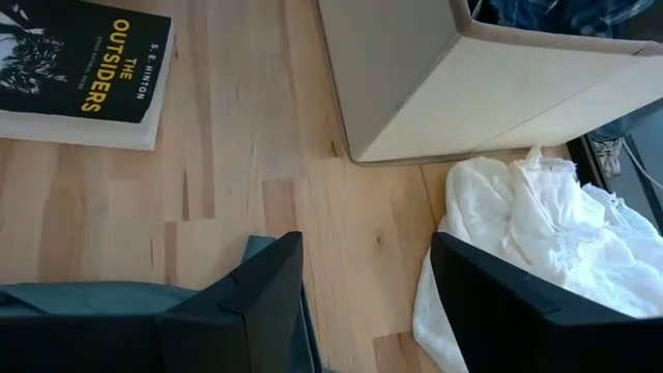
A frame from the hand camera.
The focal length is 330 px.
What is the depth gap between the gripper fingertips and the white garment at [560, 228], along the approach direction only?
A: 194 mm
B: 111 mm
A: 194 mm
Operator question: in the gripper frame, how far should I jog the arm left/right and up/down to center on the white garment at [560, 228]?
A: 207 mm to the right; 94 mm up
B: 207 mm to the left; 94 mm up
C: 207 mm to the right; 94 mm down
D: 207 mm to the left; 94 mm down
C: 207 mm to the right; 94 mm down
